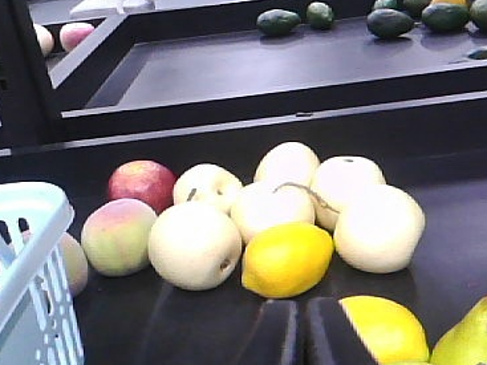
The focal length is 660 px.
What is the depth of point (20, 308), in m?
0.418
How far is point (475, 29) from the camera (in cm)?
136.0
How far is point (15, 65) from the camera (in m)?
0.817
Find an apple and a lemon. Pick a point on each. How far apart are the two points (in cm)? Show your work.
Apple: at (195, 239), depth ≈ 59.3 cm
Lemon: at (287, 259), depth ≈ 57.0 cm
Difference in the image plane ≈ 8.4 cm
Depth difference = 59.3 − 57.0 = 2.3 cm
Straight-line distance = √(difference in the image plane² + depth difference²) = √(8.4² + 2.3²) = 8.7 cm
